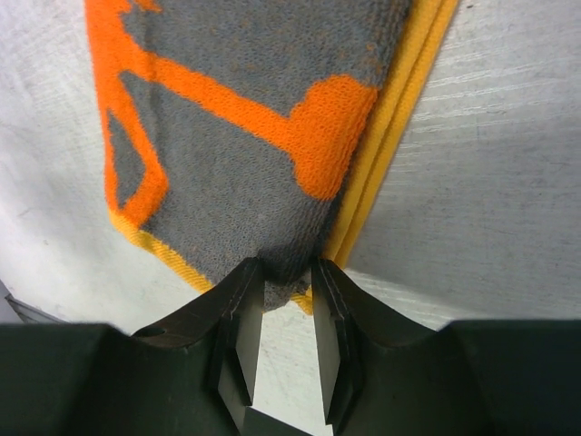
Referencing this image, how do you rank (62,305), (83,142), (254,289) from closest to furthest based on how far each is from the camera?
(254,289) → (83,142) → (62,305)

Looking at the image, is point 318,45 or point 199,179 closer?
point 318,45

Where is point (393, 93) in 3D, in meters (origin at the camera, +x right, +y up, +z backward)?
(0.030, 0.035, -0.101)

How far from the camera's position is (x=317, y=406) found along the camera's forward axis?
22.7 centimetres

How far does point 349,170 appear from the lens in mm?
120

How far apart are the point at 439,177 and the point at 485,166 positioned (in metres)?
0.013

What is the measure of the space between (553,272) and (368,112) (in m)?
0.075

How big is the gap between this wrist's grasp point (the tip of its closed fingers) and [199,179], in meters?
0.050

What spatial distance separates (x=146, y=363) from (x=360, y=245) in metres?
0.113

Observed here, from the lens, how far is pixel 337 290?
0.102 meters

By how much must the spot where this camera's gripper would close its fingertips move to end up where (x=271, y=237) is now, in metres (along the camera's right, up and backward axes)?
(-0.004, 0.011, 0.008)

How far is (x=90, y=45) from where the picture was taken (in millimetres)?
145

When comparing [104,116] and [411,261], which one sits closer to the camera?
[411,261]

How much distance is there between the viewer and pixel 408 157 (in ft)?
0.376

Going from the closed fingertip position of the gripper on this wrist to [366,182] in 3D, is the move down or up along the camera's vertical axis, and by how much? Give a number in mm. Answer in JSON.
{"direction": "up", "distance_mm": 31}

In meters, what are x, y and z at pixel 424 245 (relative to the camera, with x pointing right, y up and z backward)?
(0.049, -0.010, -0.128)

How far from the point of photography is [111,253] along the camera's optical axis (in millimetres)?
278

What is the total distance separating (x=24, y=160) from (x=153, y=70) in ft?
0.693

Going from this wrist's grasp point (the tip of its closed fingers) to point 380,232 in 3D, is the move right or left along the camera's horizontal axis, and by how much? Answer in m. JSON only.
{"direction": "right", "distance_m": 0.038}

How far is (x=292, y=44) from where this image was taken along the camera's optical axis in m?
0.104

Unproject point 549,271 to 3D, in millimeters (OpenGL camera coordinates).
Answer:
(80, -17, -109)

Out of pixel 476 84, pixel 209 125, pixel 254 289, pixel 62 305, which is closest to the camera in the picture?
pixel 476 84

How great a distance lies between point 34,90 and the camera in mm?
216

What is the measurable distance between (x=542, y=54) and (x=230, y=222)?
11.7cm

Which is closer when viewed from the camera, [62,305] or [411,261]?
[411,261]

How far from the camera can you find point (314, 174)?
0.389 ft
